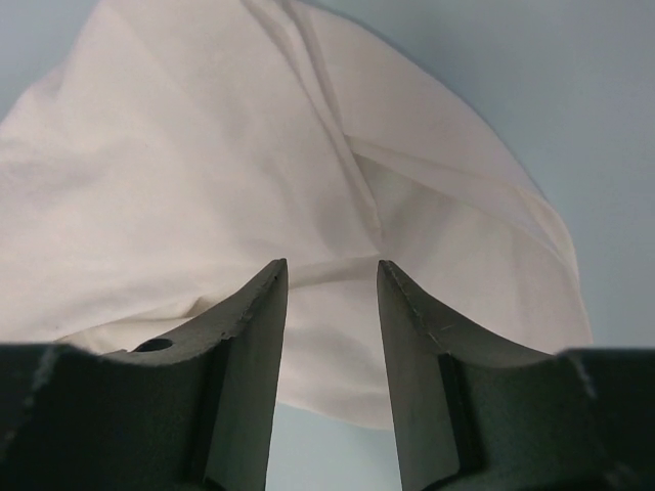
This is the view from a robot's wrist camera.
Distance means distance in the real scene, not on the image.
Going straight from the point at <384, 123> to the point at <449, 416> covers 13.8 cm.
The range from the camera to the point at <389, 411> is 21.9 cm.
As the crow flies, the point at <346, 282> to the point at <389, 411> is 7.5 cm.
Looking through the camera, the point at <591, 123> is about 13.1 cm away.
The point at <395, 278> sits 12.8 cm from the camera.
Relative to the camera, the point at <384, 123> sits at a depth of 17.3 cm.
